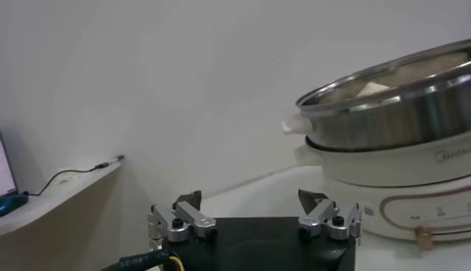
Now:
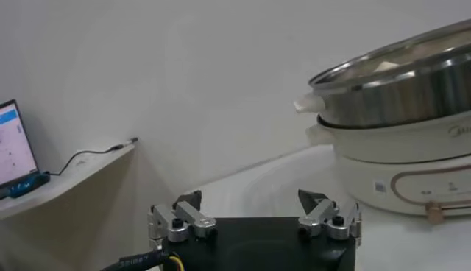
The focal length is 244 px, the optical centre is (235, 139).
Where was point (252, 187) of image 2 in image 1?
[241, 206]
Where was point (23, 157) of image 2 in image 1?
[2, 177]
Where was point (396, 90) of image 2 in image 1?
[382, 114]
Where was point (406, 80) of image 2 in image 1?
[392, 105]
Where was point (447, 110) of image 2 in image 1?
[432, 135]
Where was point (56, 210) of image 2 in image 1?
[35, 231]
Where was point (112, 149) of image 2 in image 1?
[97, 168]
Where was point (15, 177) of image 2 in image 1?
out of view
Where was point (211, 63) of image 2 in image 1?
[200, 81]
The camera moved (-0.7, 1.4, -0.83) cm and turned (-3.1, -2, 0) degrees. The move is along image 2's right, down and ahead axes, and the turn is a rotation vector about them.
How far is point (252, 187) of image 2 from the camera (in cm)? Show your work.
Match in image 1: (241, 206)
Lens distortion: small
Corrected for the turn = (241, 206) rotated by (3.1, 2, 0) degrees = (249, 192)
Shift in y = 192 - 187 = 5 px, too small to triangulate
Depth: about 65.3 cm
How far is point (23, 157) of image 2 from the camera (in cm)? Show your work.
Match in image 1: (2, 177)
Lens distortion: small
Corrected for the turn = (2, 177) rotated by (3.1, 2, 0) degrees = (19, 163)
Shift in y = 163 - 157 = 6 px, too small to triangulate
Depth: about 74.5 cm
